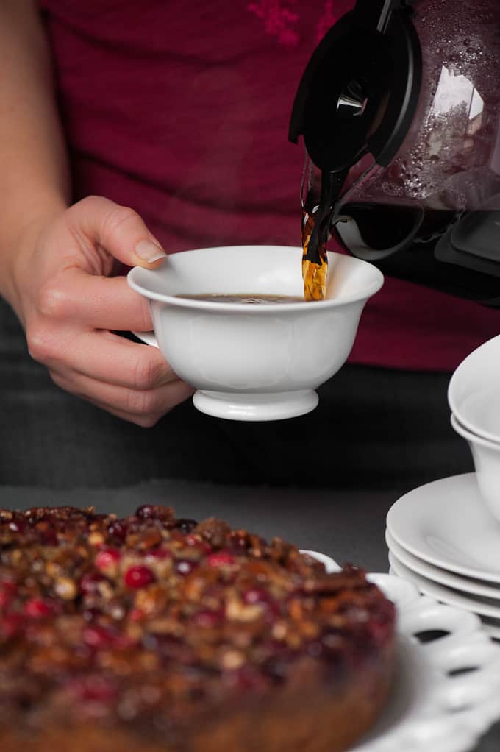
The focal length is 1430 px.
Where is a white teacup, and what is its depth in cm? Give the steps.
Pixel: (254, 334)
Edges: (153, 320), (356, 332)
Apparent size = sqrt((356 - 153)**2 + (332 - 320)**2) = 203 px
Real size ~ 8.0 cm
Distance = focal length * real size / apparent size = 1430 * 8.0 / 203 = 56.4 cm
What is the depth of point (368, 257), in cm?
60.4
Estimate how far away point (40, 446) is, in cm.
81.0
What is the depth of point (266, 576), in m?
0.486
